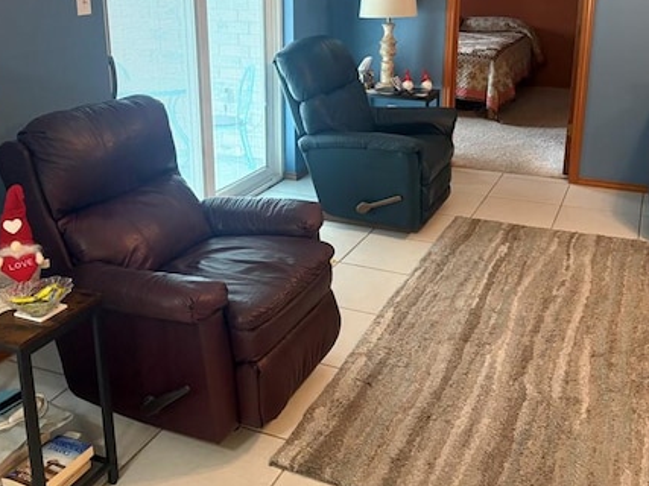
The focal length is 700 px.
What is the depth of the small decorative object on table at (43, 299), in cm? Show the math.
Endpoints: (7, 301), (73, 286)
Physical size ≈ 17.8 cm
Size in the image = √((73 − 7)² + (301 − 286)²) = 68 px
Distance from the camera = focal length × physical size ÷ size in the image = 700 × 17.8 ÷ 68 = 183.2 cm
